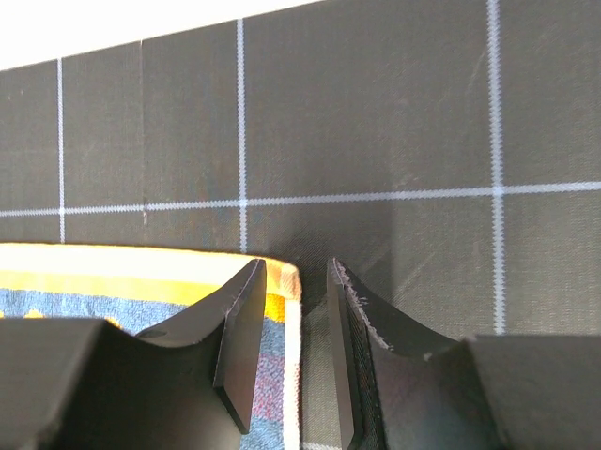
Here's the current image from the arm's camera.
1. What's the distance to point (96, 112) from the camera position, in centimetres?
18.9
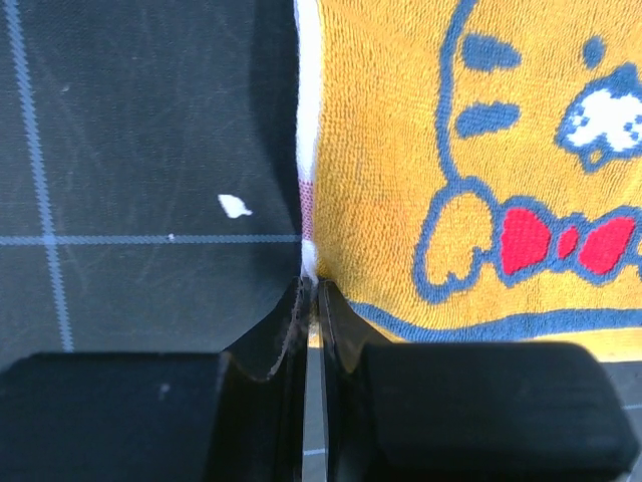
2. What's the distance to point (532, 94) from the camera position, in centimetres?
13.9
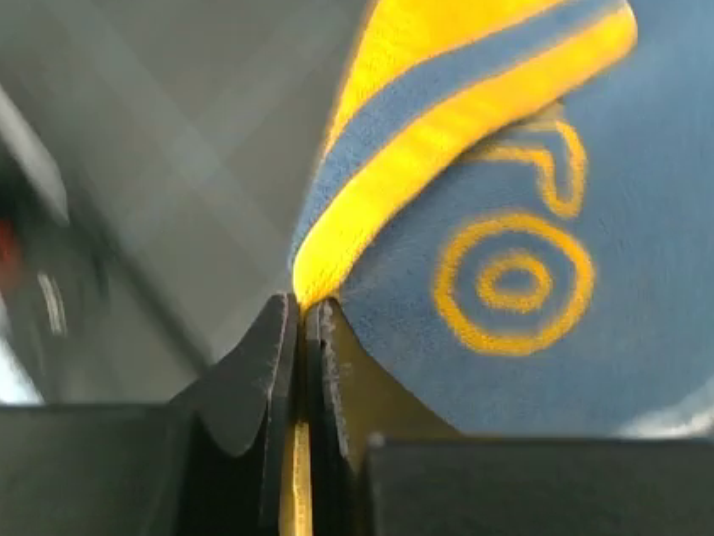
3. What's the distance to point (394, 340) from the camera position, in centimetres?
18.3
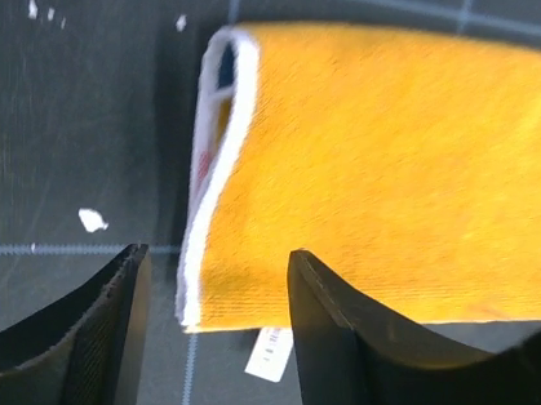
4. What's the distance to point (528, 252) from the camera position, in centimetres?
25.7
